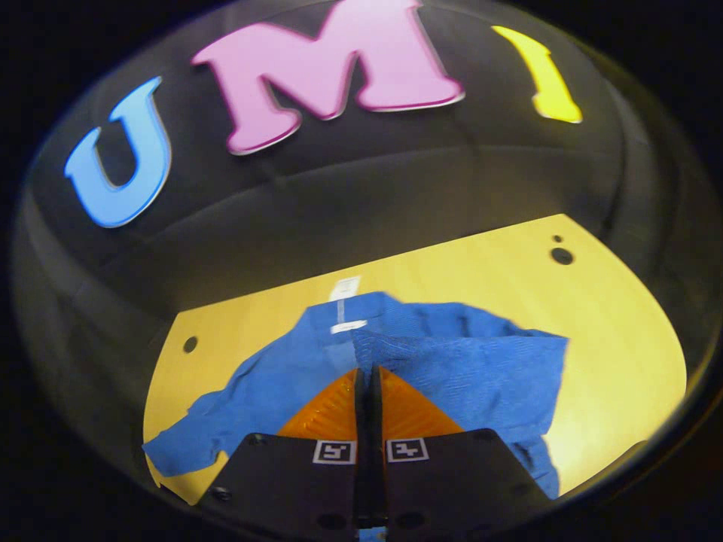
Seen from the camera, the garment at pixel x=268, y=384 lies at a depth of 31.6 cm.
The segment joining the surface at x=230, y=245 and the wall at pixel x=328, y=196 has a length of 22.2 cm.
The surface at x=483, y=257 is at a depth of 42.5 cm.
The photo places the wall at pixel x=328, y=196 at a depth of 38.0 cm.
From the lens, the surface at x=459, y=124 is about 28.6 cm away.
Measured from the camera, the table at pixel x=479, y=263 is 41.7 cm away.
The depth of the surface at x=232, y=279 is 49.3 cm.
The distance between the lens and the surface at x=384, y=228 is 44.6 cm.
